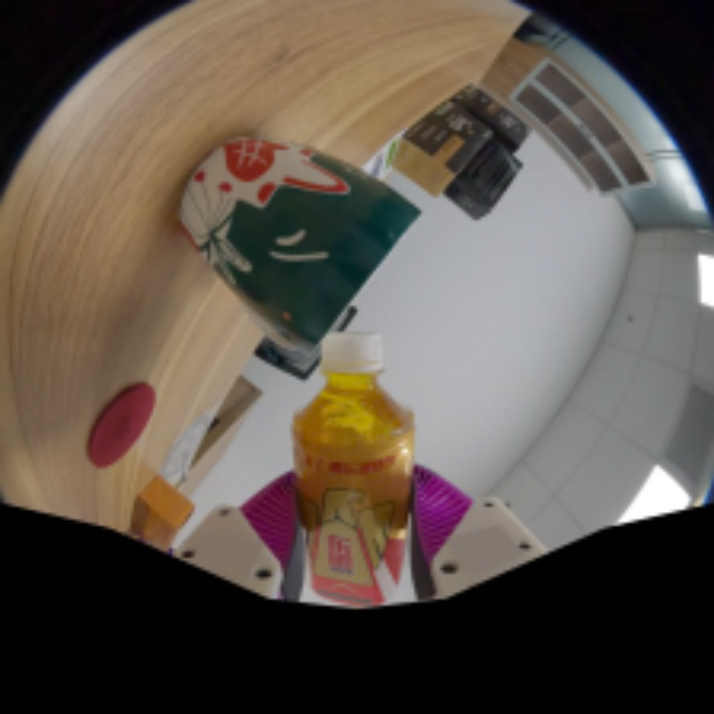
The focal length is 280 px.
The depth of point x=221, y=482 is 121 centimeters.
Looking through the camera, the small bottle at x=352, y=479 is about 10 centimeters away.
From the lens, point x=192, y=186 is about 9 centimeters away.
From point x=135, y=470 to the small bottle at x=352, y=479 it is 31 centimeters.
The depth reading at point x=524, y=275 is 151 centimeters.
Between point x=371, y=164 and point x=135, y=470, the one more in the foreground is point x=135, y=470.
